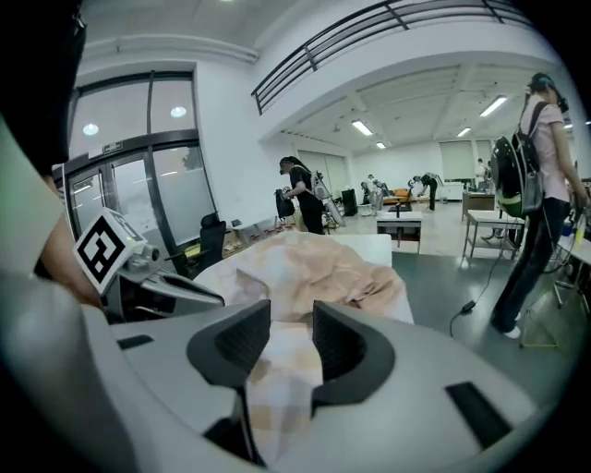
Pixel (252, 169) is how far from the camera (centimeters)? about 264.7 cm
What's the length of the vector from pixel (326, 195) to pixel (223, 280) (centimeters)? about 146.4 cm
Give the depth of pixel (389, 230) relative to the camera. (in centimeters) about 189.2 cm
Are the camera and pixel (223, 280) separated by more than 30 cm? yep
